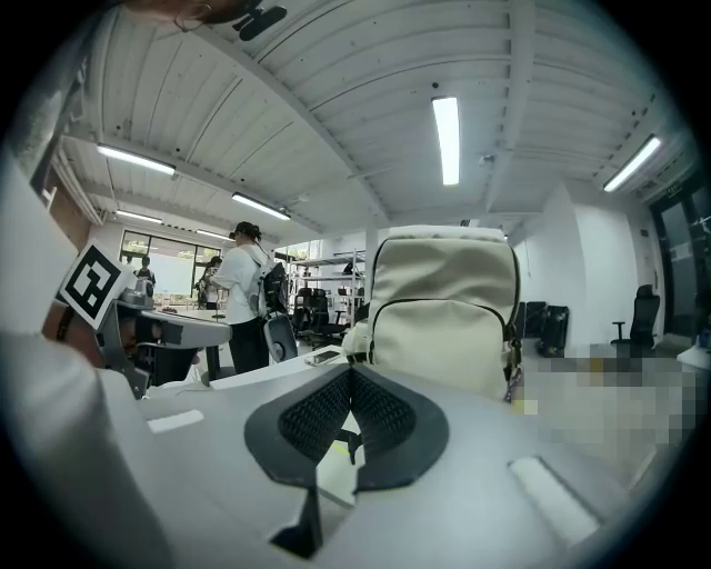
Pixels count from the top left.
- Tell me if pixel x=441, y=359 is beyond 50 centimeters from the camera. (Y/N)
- N.
